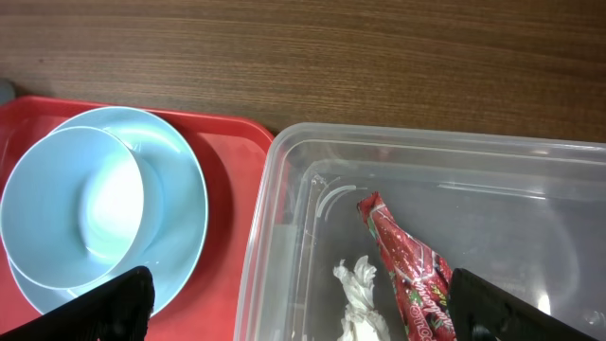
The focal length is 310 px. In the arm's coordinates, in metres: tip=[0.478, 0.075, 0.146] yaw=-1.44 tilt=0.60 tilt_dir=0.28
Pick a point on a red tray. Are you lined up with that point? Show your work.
Red tray: at (230, 141)
Where the gripper would land, going straight down: (320, 245)
Offset right in the picture ≈ -0.077 m
Offset up in the picture ≈ 0.086 m
Picture right, in the arm's axes = (cos(yaw), sin(yaw)) = (cos(-1.44), sin(-1.44)) = (0.130, -0.991)
Picture up, in the arm's axes = (-sin(yaw), cos(yaw)) = (0.991, 0.130)
Move = offset right × picture right + offset up × picture up = -0.077 × (0.130, -0.991) + 0.086 × (0.991, 0.130) = (0.075, 0.087) m
Target = tip + move = (0.478, 0.075) + (0.075, 0.087) = (0.553, 0.162) m
Distance to move = √(0.075² + 0.087²) = 0.115 m
Lined up (within 0.02 m)? 0.115 ≥ 0.02, so no
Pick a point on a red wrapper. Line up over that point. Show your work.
Red wrapper: at (419, 270)
Where the gripper would land, going straight down: (320, 245)
Offset right in the picture ≈ 0.070 m
Offset up in the picture ≈ -0.015 m
Picture right, in the arm's axes = (cos(yaw), sin(yaw)) = (cos(-1.44), sin(-1.44)) = (0.130, -0.991)
Picture up, in the arm's axes = (-sin(yaw), cos(yaw)) = (0.991, 0.130)
Move = offset right × picture right + offset up × picture up = 0.070 × (0.130, -0.991) + (-0.015) × (0.991, 0.130) = (-0.006, -0.071) m
Target = tip + move = (0.478, 0.075) + (-0.006, -0.071) = (0.472, 0.004) m
Distance to move = √((-0.006)² + (-0.071)²) = 0.071 m
Lined up to begin with (within 0.02 m)? 0.071 ≥ 0.02, so no
